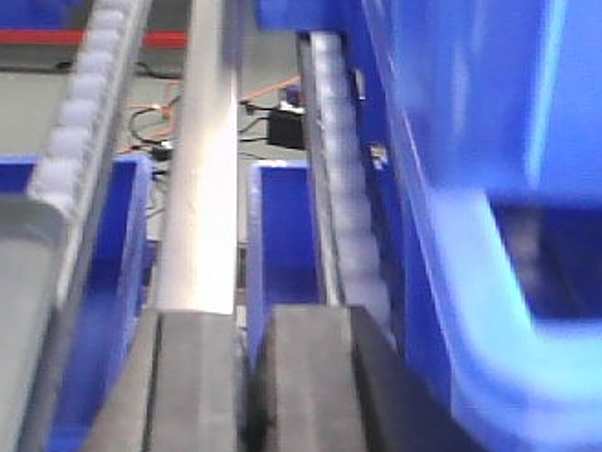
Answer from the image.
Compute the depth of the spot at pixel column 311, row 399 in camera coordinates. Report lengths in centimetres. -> Approximately 9.7 centimetres.
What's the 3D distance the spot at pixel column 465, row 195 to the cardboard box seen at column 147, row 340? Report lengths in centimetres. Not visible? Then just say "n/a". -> n/a
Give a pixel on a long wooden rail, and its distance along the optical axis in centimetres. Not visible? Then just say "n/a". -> n/a
